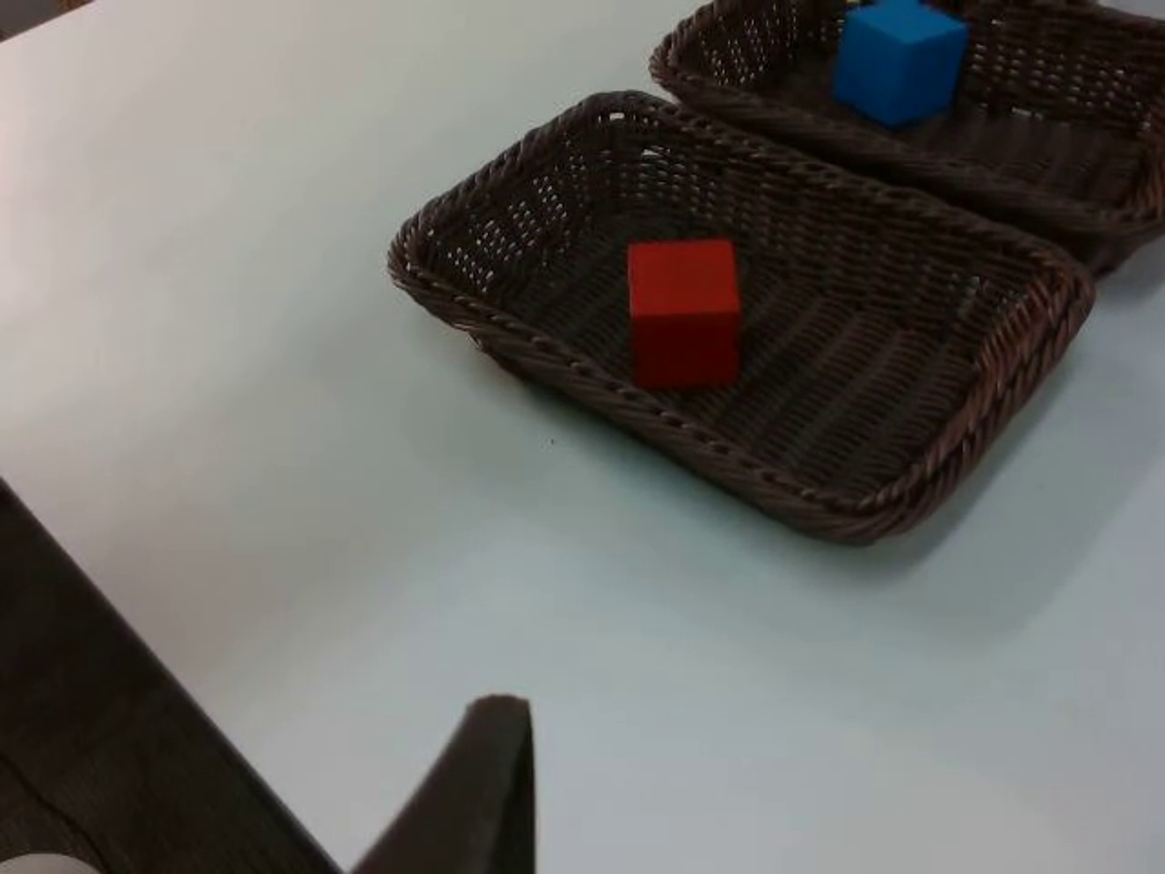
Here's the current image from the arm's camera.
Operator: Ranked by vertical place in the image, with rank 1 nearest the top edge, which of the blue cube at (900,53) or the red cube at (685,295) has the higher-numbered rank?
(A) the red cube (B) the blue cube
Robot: A
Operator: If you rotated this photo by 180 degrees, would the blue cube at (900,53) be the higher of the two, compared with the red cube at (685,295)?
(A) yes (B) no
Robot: B
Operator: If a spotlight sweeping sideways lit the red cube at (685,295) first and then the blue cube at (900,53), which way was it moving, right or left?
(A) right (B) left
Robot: A
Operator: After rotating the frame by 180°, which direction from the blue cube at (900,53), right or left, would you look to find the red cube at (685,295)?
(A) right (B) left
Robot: A
